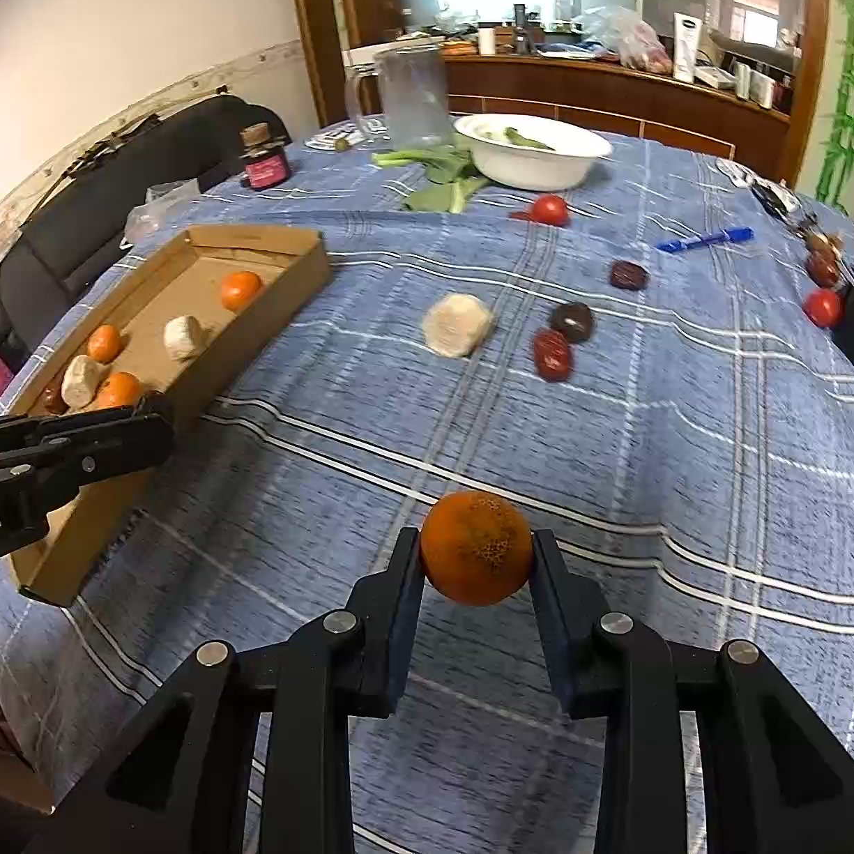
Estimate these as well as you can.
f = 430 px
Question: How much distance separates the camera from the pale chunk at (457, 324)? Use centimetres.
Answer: It's 22.3 cm away.

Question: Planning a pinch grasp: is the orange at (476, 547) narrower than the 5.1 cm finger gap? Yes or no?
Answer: Yes

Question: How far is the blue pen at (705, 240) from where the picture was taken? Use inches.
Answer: The blue pen at (705, 240) sits about 12.0 in away.

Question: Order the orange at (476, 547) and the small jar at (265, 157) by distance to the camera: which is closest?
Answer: The orange is closest.

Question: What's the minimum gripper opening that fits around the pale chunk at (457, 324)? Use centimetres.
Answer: About 4.0 cm, judging by the image.

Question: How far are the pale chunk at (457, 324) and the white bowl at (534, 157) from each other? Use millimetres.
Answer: Somewhere around 212 mm.

